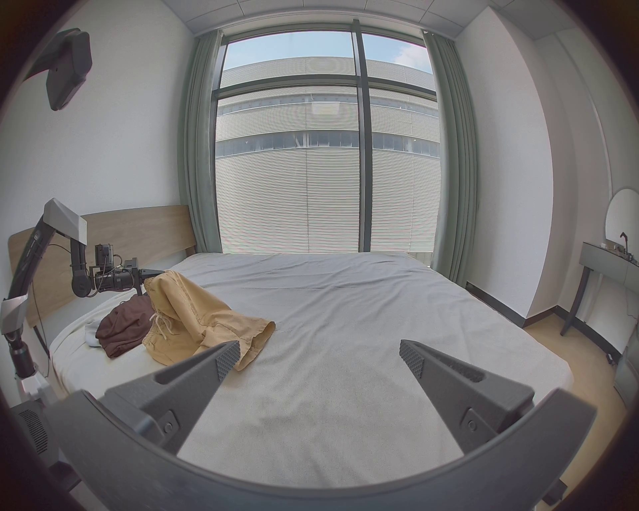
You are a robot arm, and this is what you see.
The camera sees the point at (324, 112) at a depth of 1.31 meters.
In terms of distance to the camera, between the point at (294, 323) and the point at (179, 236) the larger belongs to the point at (179, 236).
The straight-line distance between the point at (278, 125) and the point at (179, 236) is 1.32 meters.
